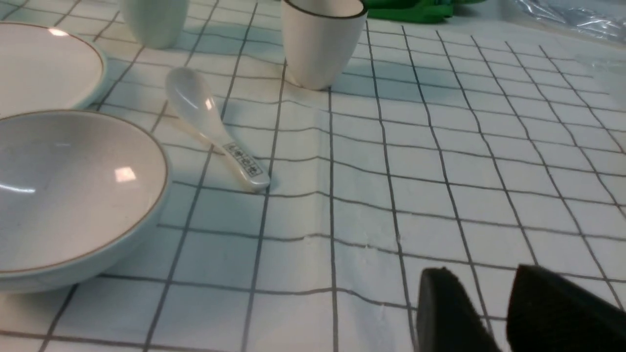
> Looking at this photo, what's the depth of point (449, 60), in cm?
Depth: 53.4 centimeters.
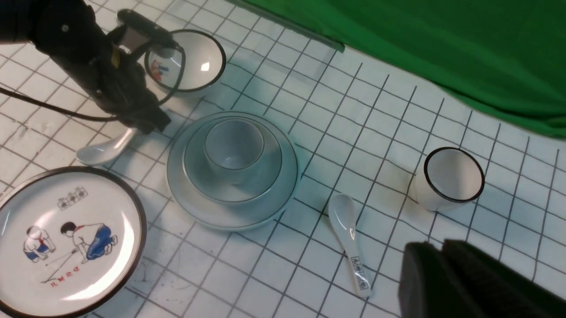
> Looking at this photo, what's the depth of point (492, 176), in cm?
Depth: 59.8 centimeters.
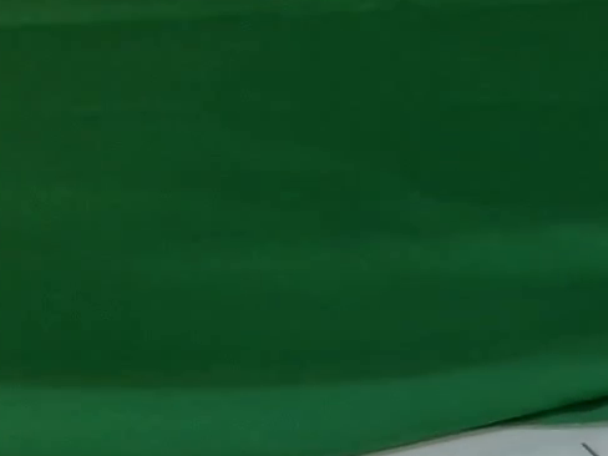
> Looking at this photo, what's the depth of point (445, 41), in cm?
Depth: 36.9 centimeters.
